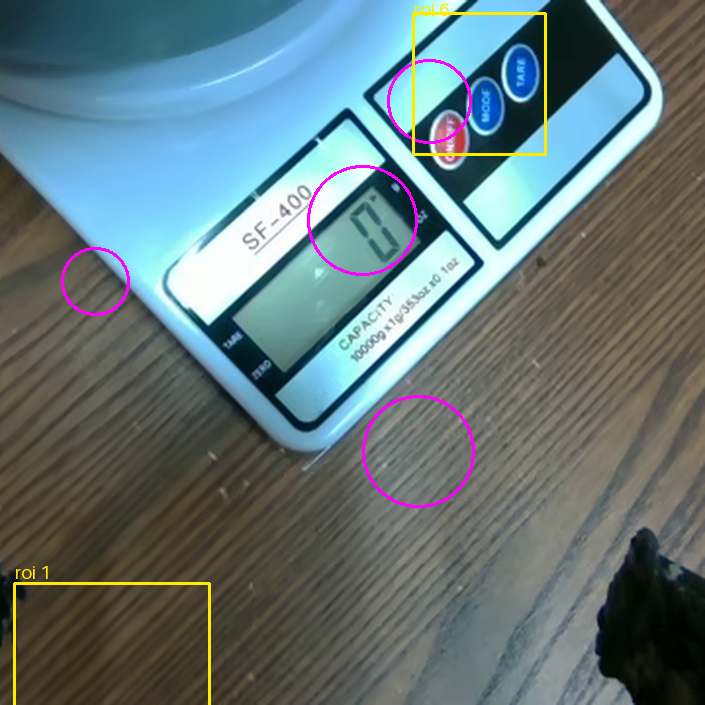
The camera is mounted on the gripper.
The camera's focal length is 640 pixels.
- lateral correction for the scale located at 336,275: right 5 millimeters
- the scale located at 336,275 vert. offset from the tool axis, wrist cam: up 17 millimeters
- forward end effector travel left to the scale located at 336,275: 88 millimeters
